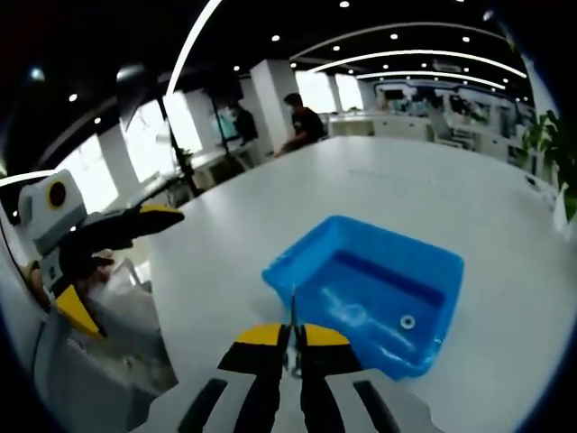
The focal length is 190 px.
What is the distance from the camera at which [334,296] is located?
19.9 cm

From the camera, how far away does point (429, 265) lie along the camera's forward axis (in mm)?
154

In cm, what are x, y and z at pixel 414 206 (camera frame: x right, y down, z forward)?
(23.2, -4.8, 30.2)

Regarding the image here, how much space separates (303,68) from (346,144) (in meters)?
4.757

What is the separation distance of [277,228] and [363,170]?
331mm

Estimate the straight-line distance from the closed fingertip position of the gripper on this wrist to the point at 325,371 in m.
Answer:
0.070

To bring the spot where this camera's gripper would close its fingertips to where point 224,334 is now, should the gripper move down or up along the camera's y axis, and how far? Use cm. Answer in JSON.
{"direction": "down", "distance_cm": 5.6}

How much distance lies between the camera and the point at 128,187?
289.5cm

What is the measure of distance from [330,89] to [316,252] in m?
5.940

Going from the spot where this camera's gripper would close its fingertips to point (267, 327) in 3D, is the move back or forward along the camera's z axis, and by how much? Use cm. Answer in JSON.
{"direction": "back", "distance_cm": 3.0}

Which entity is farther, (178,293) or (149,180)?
(149,180)

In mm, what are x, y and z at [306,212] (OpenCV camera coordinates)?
(30, -38, 371)

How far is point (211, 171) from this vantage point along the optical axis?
2.510 metres

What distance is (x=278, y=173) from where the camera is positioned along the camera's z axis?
64.3cm

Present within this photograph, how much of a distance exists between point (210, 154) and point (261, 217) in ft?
8.992

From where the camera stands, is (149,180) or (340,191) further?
(149,180)

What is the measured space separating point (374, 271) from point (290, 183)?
384mm

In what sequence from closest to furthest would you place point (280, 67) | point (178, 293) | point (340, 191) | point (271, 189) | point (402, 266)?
point (402, 266)
point (178, 293)
point (340, 191)
point (271, 189)
point (280, 67)

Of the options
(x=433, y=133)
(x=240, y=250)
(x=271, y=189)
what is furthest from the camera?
(x=433, y=133)

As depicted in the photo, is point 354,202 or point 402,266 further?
point 354,202

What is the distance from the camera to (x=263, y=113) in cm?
362.6

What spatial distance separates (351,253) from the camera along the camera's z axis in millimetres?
238

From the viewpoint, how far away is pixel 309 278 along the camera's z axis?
0.228 metres

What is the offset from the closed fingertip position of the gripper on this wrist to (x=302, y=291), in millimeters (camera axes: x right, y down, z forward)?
(10, 8, 89)

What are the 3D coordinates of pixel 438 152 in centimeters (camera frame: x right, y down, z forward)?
(58.5, -31.2, 53.8)

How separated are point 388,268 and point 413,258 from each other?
0.123ft

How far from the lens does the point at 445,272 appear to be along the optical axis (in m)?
0.139
